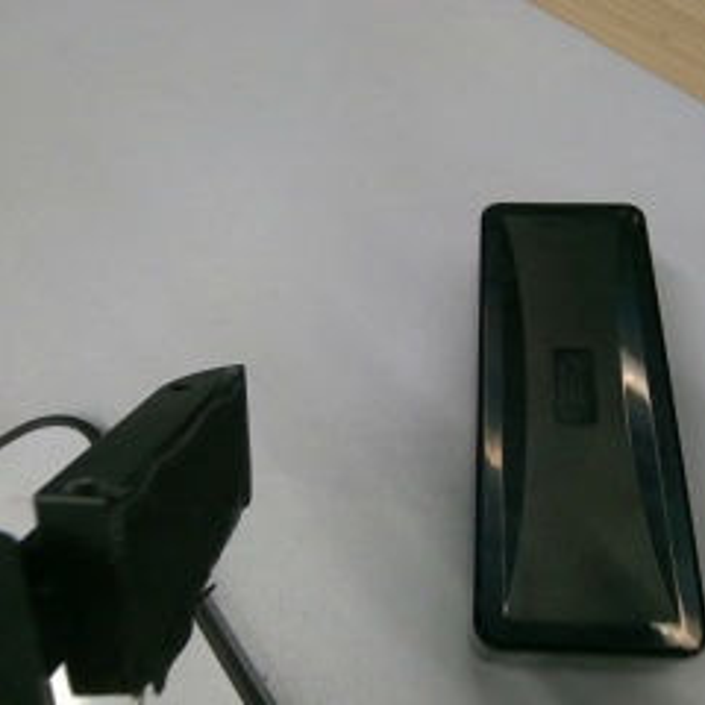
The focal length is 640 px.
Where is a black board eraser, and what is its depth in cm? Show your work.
Pixel: (586, 541)
Edges: (480, 427), (677, 431)
Apparent span = √((677 − 480)² + (431 − 427)²) = 197 px
Physical span ≈ 4.8 cm
Distance = focal length × physical span / apparent span = 640 × 4.8 / 197 = 15.6 cm
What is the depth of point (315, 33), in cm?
29.1
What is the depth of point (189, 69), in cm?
28.3
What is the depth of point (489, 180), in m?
0.238
